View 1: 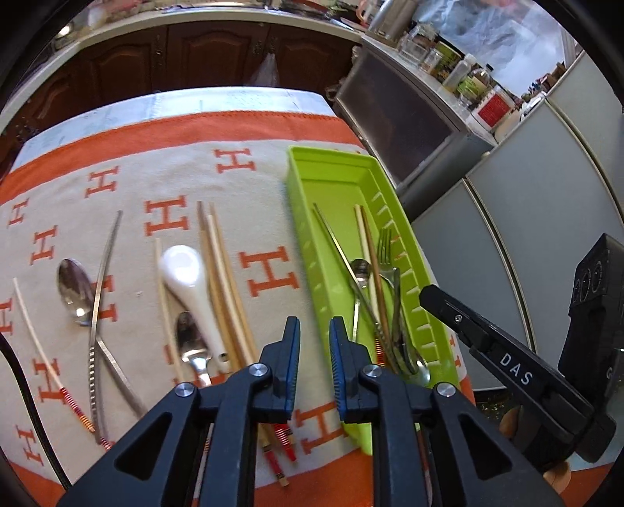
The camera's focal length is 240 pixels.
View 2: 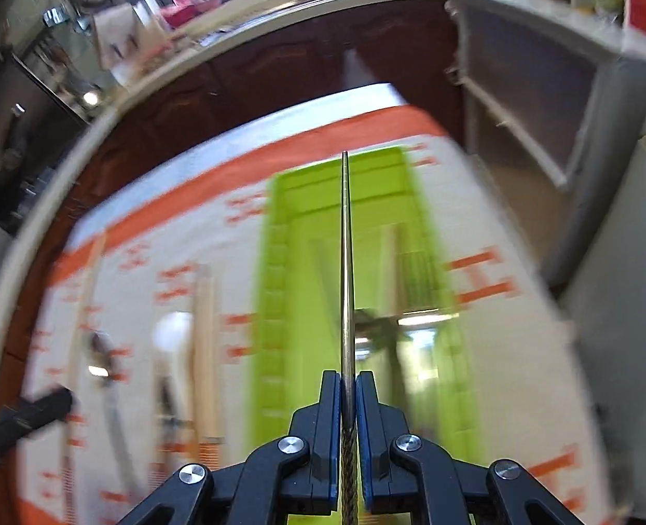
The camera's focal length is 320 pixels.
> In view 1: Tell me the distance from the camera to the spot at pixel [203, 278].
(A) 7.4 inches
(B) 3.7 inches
(A)
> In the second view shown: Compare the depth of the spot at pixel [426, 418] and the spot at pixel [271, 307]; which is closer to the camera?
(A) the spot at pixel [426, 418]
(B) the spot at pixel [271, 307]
(A)
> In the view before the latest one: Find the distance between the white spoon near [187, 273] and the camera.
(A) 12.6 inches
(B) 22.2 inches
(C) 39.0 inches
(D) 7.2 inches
(D)
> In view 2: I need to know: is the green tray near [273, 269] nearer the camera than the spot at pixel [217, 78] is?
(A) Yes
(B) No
(A)
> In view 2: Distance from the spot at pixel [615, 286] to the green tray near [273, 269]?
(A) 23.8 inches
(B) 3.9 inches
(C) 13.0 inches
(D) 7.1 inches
(A)
